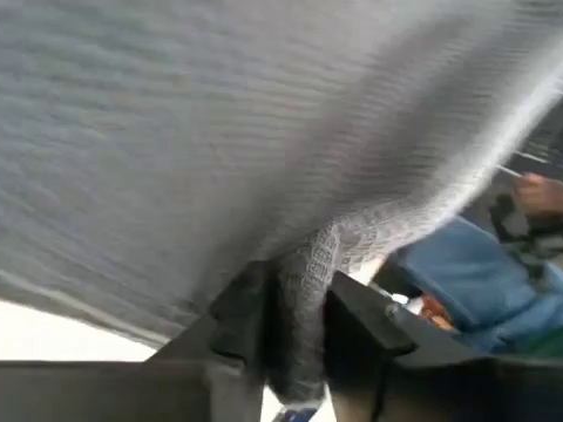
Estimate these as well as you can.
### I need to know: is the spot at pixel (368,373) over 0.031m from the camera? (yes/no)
Yes

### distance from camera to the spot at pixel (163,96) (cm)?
It's 8.5cm away.

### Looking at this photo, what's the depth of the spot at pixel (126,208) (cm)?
About 8.8cm.

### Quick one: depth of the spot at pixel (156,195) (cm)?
I'd say 9.3cm.

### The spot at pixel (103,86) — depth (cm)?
It's 7.4cm away.

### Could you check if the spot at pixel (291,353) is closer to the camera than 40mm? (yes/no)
No

